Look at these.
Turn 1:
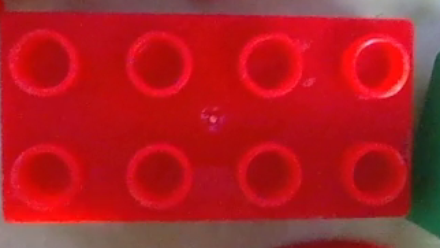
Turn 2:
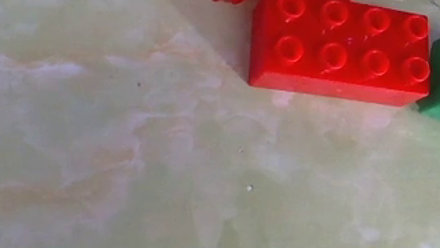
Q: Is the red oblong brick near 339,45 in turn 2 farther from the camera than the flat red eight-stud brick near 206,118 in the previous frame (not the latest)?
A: yes
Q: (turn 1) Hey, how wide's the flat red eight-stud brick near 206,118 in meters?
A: 0.030 m
